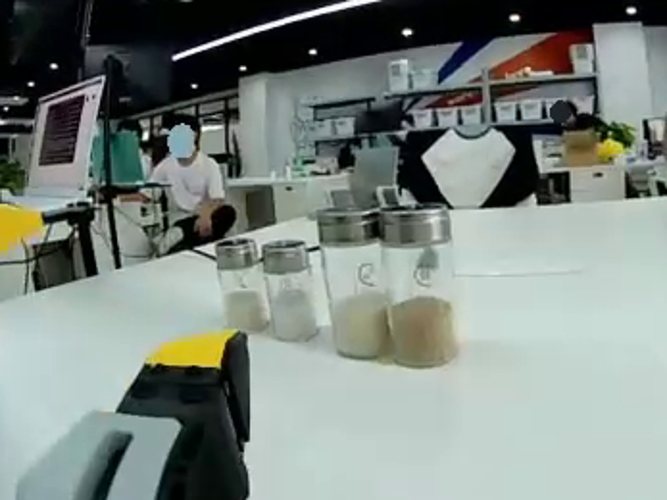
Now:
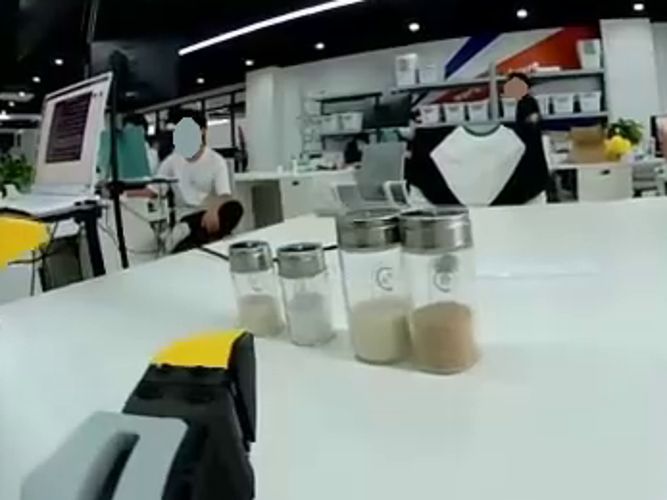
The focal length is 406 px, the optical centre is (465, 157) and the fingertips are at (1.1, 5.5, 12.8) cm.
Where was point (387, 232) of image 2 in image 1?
[366, 227]
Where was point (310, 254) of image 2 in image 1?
[293, 251]
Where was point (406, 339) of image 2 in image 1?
[386, 333]
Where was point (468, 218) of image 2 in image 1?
[447, 213]
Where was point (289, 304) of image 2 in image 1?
[273, 300]
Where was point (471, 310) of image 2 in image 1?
[451, 305]
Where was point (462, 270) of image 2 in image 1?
[442, 265]
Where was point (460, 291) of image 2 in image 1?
[440, 286]
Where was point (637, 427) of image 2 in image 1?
[629, 425]
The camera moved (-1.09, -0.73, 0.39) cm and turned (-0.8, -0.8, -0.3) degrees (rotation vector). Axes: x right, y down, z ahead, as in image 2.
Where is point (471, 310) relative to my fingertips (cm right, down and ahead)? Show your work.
In image 1: (451, 305)
Lens distortion: too large to triangulate
Depth by eye ≈ 28.5 cm
Right of the camera ≈ 0.5 cm
Down from the camera ≈ 11.3 cm
Offset = (right, down, depth) - fingertips = (0.5, 11.3, 28.5) - (1.1, 5.5, 12.8) = (-0.6, 5.8, 15.7) cm
Would closing now pinch that exact spot? no
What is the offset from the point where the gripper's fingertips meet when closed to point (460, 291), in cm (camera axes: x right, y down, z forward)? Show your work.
In image 1: (440, 286)
Lens distortion: small
Corrected for the turn = (440, 286) rotated by (0.8, 0.8, 0.3) degrees = (445, 280)
Parallax in x = 445 - 460 = -15 px
Pixels from centre = 445 - 465 = -20 px
Depth = (focal length × move right - pixels from centre × move ahead) / parallax = (406 × (-1.09) - (-20) × 0.39) / (-15) = (-442.54 - (-7.8)) / (-15) = -434.74 / (-15) = 29.0 cm
Right of the camera ≈ -0.4 cm
Down from the camera ≈ 9.9 cm
Offset = (right, down, depth) - fingertips = (-0.4, 9.9, 29.0) - (1.1, 5.5, 12.8) = (-1.5, 4.4, 16.2) cm
Would closing now pinch that exact spot? no
